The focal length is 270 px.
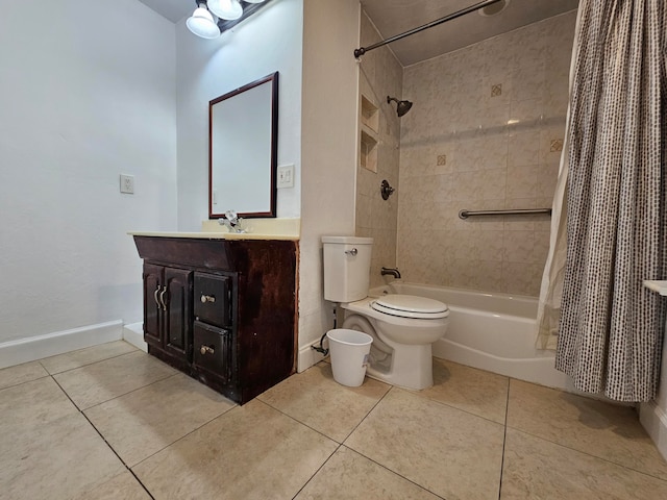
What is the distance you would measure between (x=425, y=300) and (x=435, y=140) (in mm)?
1531

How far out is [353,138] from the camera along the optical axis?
1.84 meters

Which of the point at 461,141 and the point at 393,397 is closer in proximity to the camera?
the point at 393,397

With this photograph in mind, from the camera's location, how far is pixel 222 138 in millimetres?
1815

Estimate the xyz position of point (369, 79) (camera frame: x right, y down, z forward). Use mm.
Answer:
(260, -1231, 1979)

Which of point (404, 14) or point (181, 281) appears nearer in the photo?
point (181, 281)

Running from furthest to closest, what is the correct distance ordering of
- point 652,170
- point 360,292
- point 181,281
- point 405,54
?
point 405,54
point 360,292
point 181,281
point 652,170

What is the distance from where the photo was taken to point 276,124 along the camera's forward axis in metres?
1.48

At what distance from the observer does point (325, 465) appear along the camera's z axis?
86 cm

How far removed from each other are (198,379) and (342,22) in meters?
2.15

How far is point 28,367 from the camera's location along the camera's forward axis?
1.43m

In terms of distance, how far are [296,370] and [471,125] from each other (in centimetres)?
220

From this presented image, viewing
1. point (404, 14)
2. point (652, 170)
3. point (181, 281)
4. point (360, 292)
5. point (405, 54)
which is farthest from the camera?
point (405, 54)

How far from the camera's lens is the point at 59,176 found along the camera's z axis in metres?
1.58

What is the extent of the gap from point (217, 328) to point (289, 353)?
397 mm

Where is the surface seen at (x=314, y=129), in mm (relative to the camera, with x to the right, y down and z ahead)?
(-104, -650, 1480)

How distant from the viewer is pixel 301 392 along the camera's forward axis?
1274 mm

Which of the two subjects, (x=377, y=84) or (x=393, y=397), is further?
(x=377, y=84)

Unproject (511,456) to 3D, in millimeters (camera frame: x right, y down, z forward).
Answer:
(595, 693, 918)

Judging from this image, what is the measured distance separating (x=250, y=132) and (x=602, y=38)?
1.65m

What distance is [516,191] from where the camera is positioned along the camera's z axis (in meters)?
2.02

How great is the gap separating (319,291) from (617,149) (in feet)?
4.61

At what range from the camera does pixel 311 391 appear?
129 centimetres
